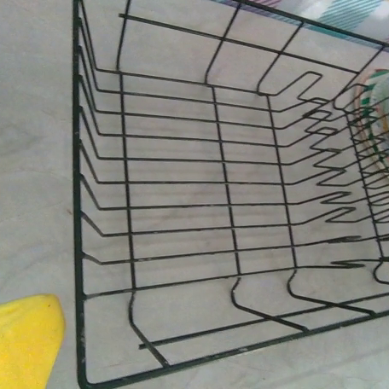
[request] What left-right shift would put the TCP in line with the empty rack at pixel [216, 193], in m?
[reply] Left: 0.014 metres.
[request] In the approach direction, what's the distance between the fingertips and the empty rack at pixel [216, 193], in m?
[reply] Around 0.284 metres.
